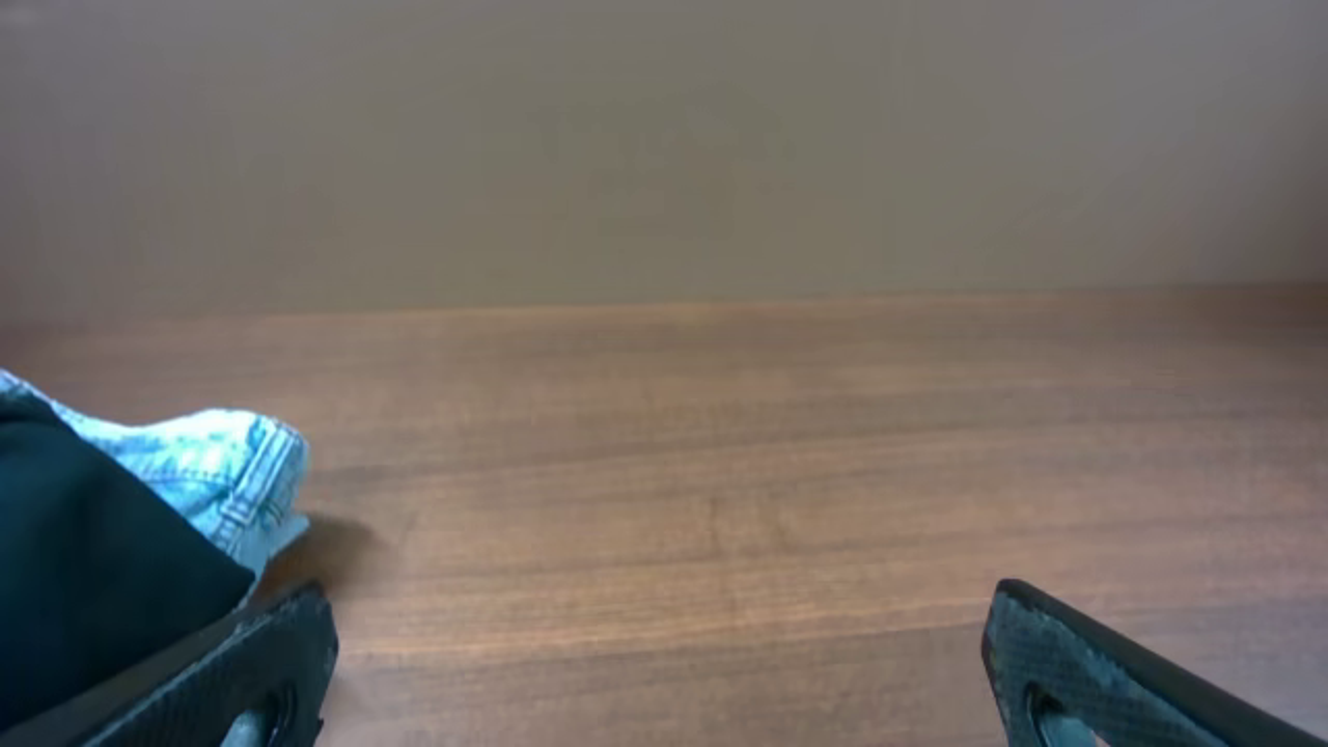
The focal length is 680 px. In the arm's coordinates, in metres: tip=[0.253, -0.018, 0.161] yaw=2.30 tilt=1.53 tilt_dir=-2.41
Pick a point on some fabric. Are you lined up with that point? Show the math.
Fabric: pixel (218, 459)
Going straight down, the gripper lands: below the picture
Gap right in the picture ≈ -0.195 m
Gap up in the picture ≈ 0.172 m
Picture right, in the arm's axes = (cos(yaw), sin(yaw)) = (cos(2.30), sin(2.30)) = (-0.666, 0.746)
Picture up, in the arm's axes = (-sin(yaw), cos(yaw)) = (-0.746, -0.666)
Move = gap right * picture right + gap up * picture up = -0.195 * (-0.666, 0.746) + 0.172 * (-0.746, -0.666) = (0.002, -0.260) m
New position = tip + move = (0.253, -0.018) + (0.002, -0.260) = (0.255, -0.278) m
Length of the move = sqrt(0.002^2 + (-0.260)^2) = 0.260 m
Lined up (within 0.02 m)? 0.260 >= 0.02, so no
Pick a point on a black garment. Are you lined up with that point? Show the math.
Black garment: pixel (117, 579)
Going straight down, the gripper lands: below the picture
Gap right in the picture ≈ -0.179 m
Gap up in the picture ≈ 0.093 m
Picture right, in the arm's axes = (cos(yaw), sin(yaw)) = (cos(2.30), sin(2.30)) = (-0.666, 0.746)
Picture up, in the arm's axes = (-sin(yaw), cos(yaw)) = (-0.746, -0.666)
Move = gap right * picture right + gap up * picture up = -0.179 * (-0.666, 0.746) + 0.093 * (-0.746, -0.666) = (0.050, -0.195) m
New position = tip + move = (0.253, -0.018) + (0.050, -0.195) = (0.303, -0.213) m
Length of the move = sqrt(0.050^2 + (-0.195)^2) = 0.201 m
Lined up (within 0.02 m)? 0.201 >= 0.02, so no
